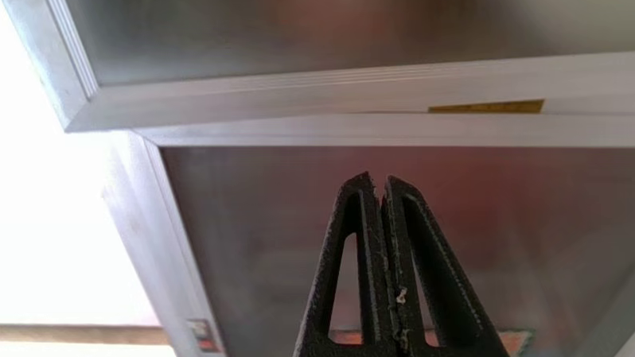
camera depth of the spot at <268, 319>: 657 mm
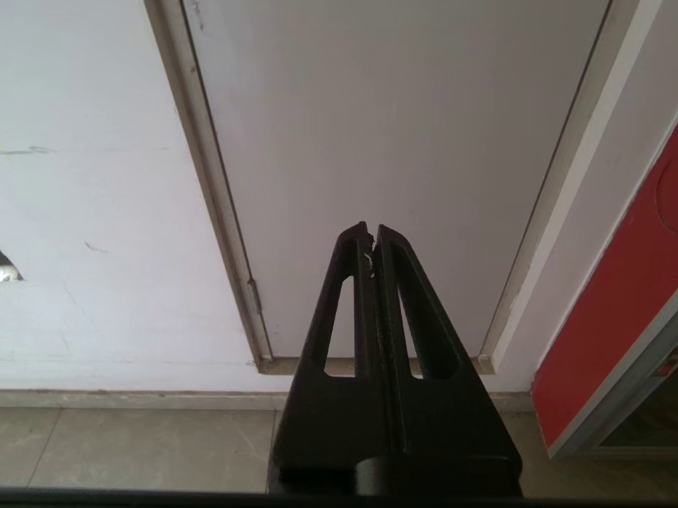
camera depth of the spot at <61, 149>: 691 mm
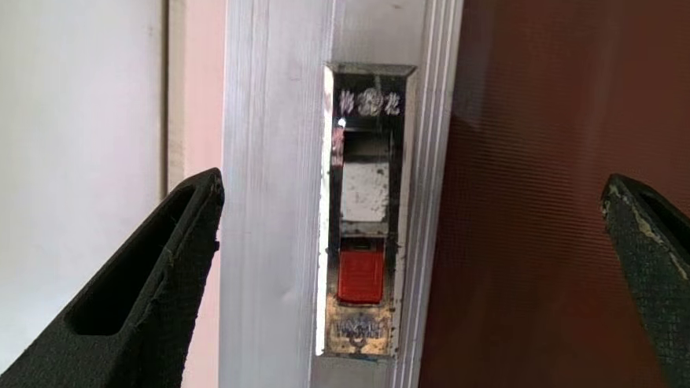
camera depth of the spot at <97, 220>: 444 mm
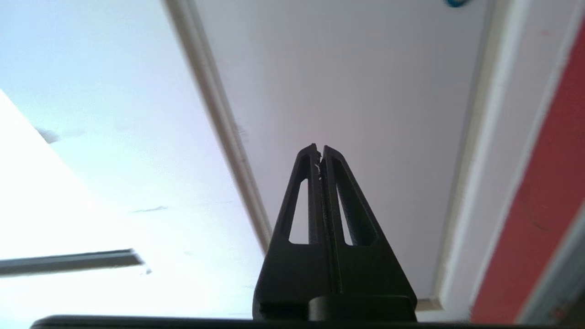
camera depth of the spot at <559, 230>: 589 mm
